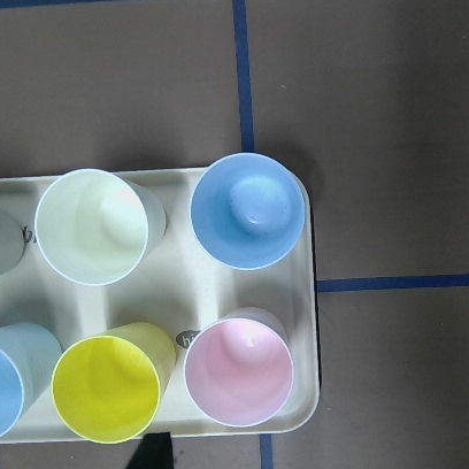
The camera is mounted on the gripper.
In a left-right flipped copy of this picture, which side would the pink cup at (238,369) be on relative to the paper cup at (113,376), right or left?
left
If this image were spun half a turn, would the gripper appear right of the paper cup at (113,376)?
no
During a left-to-right gripper sweep in the camera's view, is the pink cup at (238,369) reached before or after the gripper's present spot?
before
